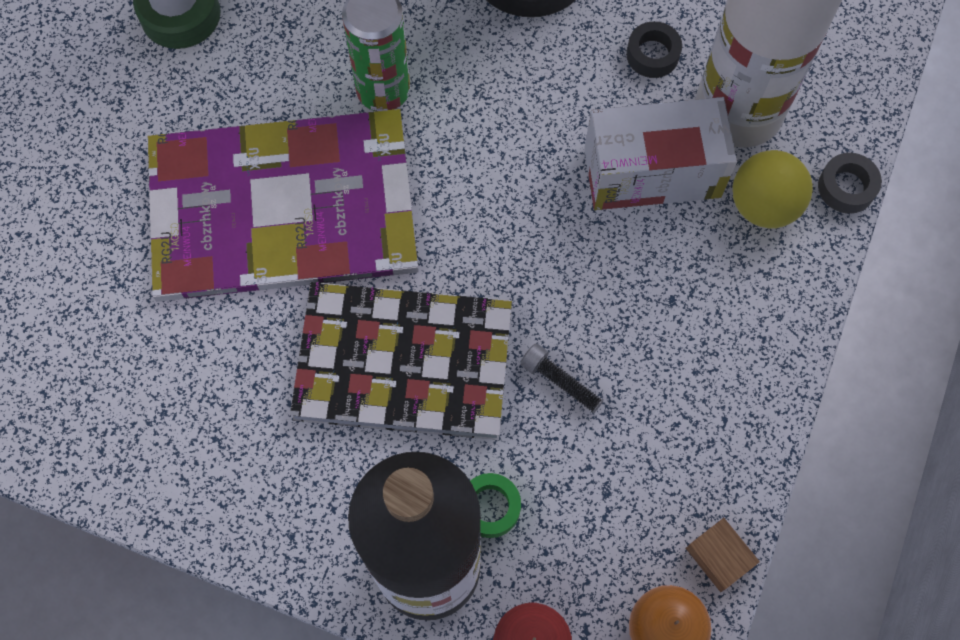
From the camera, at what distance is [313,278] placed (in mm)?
1090

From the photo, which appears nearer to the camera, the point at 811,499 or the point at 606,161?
the point at 606,161

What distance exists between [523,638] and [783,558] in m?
0.831

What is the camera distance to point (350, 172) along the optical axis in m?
1.125

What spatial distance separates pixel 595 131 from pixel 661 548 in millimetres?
369

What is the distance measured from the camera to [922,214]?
184.6 cm

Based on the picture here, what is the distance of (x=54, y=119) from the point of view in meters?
1.159

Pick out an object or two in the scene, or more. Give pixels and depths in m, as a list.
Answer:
- bottle [418, 533]: 0.746 m

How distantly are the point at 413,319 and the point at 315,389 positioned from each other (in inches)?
4.19

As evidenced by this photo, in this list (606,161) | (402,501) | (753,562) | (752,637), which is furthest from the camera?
(752,637)

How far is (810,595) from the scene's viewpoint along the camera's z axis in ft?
5.417

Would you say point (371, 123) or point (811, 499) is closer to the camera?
point (371, 123)

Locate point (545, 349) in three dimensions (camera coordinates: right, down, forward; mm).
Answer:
(58, 26, 1061)

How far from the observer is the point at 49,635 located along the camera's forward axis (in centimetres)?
163.2

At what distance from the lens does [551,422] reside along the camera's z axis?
105.7 cm

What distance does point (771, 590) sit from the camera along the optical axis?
1.653 meters

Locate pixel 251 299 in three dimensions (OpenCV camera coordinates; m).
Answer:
(-0.209, -0.019, 1.096)

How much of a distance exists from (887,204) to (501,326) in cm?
101.1
